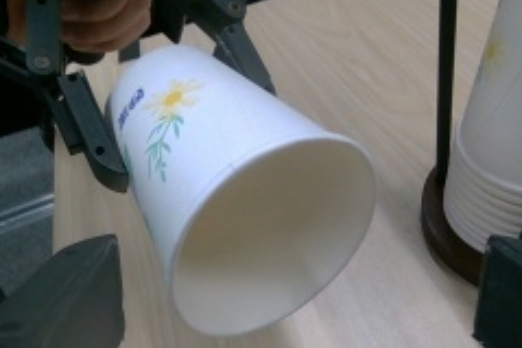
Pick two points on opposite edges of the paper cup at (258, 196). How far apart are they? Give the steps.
True size ≈ 8.9 cm
Edges: (206, 53), (298, 306)
Apparent size = √((298 - 206)² + (306 - 53)²) = 269 px
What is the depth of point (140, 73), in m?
0.15
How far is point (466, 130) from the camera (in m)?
0.20
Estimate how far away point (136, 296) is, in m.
0.25
